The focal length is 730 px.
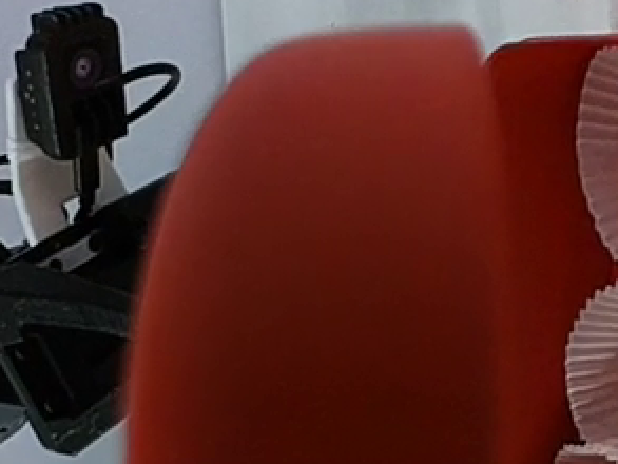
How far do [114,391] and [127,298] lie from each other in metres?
0.041

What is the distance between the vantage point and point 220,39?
0.804 meters

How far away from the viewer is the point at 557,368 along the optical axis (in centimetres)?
22.6

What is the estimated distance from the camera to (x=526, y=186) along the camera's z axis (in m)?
0.211

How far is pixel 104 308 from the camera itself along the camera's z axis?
20.4 cm

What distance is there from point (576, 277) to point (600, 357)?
0.089ft

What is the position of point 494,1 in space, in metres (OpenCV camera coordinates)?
(0.075, -0.096, 0.282)

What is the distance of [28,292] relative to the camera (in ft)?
0.702

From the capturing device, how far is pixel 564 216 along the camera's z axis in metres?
0.216

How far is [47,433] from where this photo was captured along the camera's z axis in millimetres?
229

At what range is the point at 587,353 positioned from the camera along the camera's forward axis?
21.3 centimetres

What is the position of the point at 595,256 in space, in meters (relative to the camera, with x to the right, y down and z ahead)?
(0.093, 0.006, 0.222)

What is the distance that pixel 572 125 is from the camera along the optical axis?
0.206 m

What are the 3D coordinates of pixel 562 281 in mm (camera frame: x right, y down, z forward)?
(81, 15, 221)

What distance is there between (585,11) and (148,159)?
0.628m

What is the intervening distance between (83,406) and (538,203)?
0.523 feet
